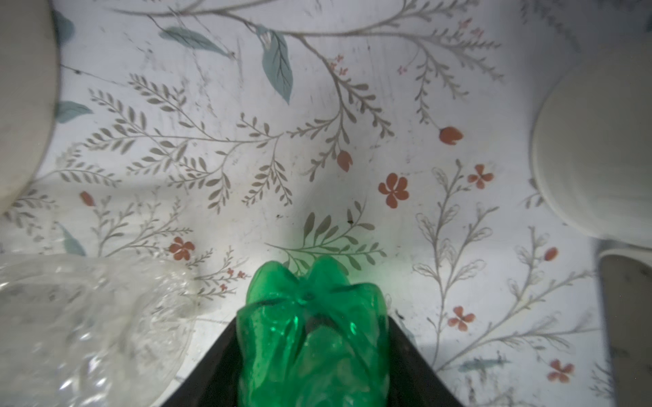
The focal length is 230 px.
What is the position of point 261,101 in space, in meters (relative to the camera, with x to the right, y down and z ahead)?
(-0.028, -0.050, 0.125)

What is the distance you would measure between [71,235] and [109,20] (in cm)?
12.0

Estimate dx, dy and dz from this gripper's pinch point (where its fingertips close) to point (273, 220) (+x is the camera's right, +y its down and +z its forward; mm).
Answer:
(-22, -38, 37)

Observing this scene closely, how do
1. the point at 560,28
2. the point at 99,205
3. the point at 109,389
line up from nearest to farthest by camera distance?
the point at 109,389
the point at 560,28
the point at 99,205

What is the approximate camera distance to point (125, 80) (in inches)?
5.07

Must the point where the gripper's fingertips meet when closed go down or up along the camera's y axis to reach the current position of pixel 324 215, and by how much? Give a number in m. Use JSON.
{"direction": "up", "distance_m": 0.041}

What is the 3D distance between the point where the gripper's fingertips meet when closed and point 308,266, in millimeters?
40

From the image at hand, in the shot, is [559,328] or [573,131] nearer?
[573,131]

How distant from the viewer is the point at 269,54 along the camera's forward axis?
0.403 feet

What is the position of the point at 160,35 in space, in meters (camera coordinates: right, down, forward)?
(-0.084, -0.084, 0.125)

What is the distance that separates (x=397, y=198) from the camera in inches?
4.94

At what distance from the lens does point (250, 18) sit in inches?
4.80

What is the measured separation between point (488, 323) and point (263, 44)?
0.626ft

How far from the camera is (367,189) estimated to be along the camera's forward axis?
0.126 metres

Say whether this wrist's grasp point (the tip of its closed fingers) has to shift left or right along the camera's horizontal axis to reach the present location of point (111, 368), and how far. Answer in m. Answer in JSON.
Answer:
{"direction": "left", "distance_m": 0.077}

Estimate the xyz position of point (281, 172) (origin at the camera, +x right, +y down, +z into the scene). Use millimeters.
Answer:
(-18, -14, 128)

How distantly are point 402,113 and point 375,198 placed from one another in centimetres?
4.5

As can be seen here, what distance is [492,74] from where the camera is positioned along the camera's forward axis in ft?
0.384

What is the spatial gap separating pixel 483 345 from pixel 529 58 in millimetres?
146

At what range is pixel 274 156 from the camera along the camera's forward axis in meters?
0.128

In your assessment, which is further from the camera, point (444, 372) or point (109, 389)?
point (444, 372)

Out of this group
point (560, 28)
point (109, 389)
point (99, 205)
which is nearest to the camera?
point (109, 389)

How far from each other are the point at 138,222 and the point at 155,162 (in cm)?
3.5

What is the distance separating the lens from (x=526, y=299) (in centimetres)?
12.6

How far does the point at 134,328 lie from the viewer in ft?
0.301

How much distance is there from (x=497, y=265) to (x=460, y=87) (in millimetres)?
92

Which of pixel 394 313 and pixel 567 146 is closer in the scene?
pixel 567 146
